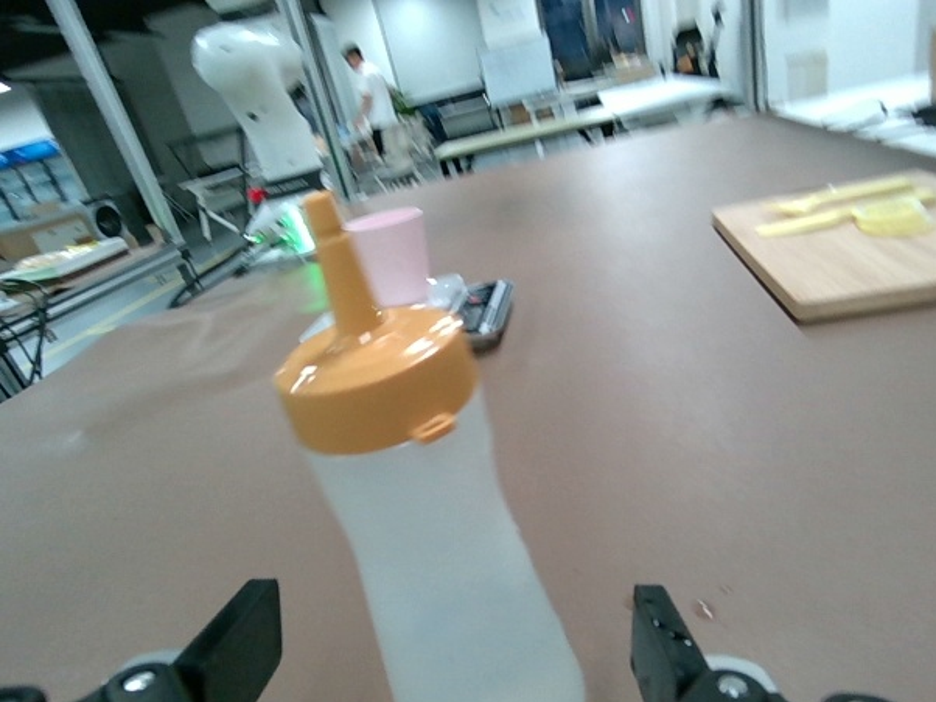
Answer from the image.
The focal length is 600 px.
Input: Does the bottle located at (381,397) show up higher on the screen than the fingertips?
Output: yes
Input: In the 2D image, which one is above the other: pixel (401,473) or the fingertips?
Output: pixel (401,473)
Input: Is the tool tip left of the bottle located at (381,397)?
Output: no
